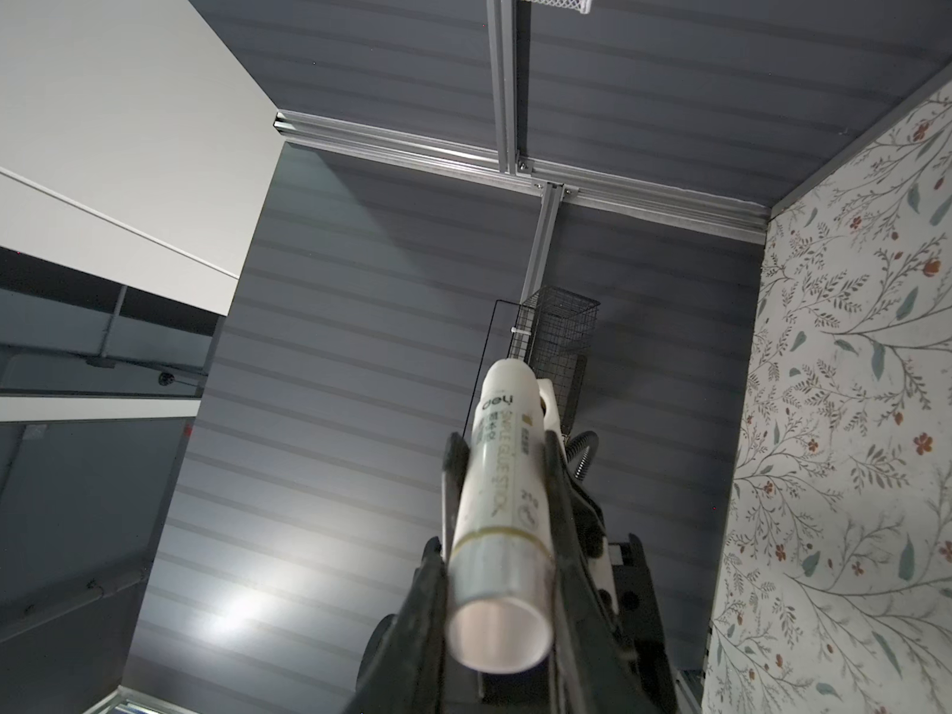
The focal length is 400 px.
the white cylindrical tube observed depth:
8.7 centimeters
width (the white cylindrical tube):
2.4 centimeters
